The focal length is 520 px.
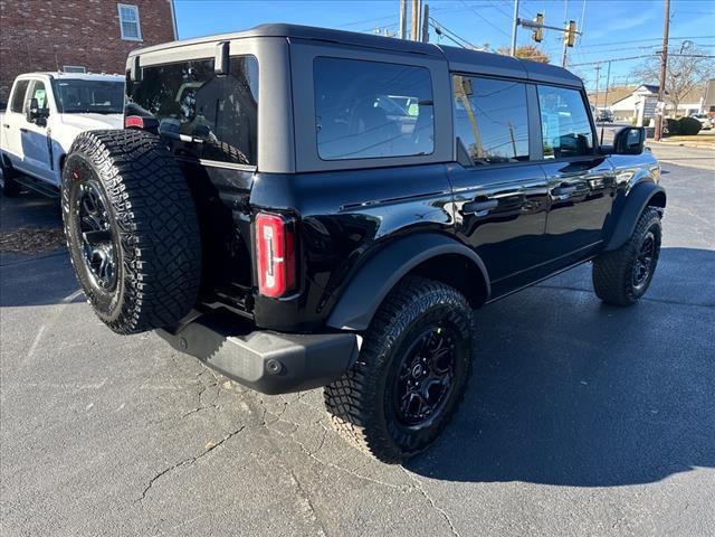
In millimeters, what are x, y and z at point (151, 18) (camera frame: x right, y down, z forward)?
(-8165, -9891, 20484)

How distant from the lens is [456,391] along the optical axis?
9.39ft

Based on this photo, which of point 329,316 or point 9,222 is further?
point 9,222

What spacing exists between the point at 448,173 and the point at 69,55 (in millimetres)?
20679

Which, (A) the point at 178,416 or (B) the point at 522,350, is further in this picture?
(B) the point at 522,350

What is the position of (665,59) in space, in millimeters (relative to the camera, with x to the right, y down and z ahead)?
(16740, -11332, 28125)

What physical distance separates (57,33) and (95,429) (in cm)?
2029

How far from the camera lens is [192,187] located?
244 cm

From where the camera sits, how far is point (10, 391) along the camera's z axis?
10.6 feet

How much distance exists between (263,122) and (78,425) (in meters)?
2.04

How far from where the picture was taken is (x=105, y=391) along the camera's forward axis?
324cm

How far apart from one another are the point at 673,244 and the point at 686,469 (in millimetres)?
5303

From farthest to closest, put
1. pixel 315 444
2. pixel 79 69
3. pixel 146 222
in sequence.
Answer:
pixel 79 69 > pixel 315 444 > pixel 146 222

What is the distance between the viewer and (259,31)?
82.4 inches

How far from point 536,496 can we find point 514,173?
71.8 inches

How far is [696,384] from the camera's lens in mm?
3398

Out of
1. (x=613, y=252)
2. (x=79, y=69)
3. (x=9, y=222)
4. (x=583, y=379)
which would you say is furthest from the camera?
(x=79, y=69)

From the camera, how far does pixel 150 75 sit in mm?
2889

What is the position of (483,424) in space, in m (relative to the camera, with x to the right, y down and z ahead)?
(0.72, 0.89, 2.97)

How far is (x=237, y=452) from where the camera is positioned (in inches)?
106

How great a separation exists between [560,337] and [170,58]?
337 cm

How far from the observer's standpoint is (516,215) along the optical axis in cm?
324
